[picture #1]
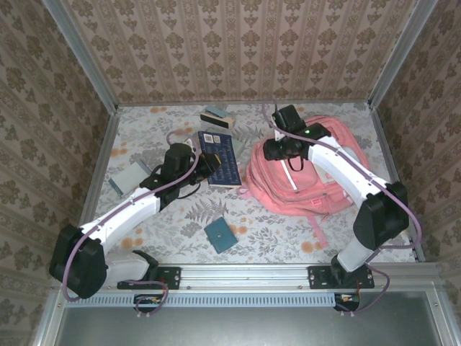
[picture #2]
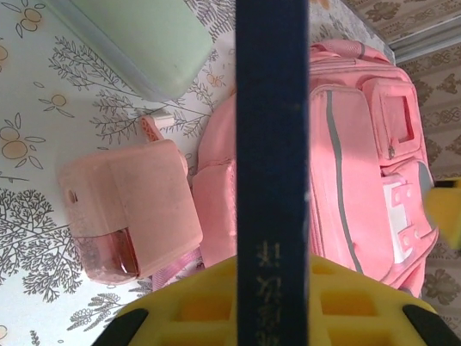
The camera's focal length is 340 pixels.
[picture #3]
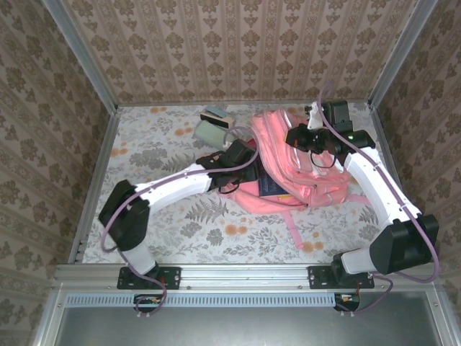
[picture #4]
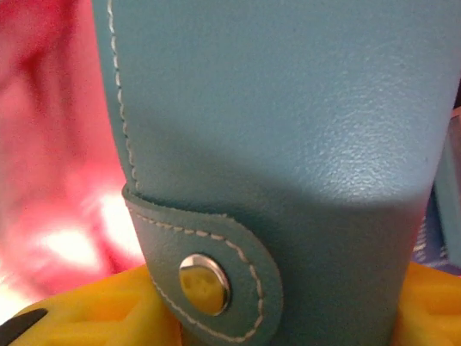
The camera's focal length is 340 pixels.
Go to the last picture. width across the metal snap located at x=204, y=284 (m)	0.011
